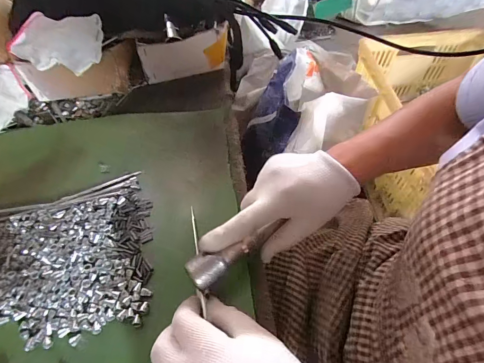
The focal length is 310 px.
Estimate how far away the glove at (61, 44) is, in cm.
38.8
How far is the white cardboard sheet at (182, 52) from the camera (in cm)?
45.1
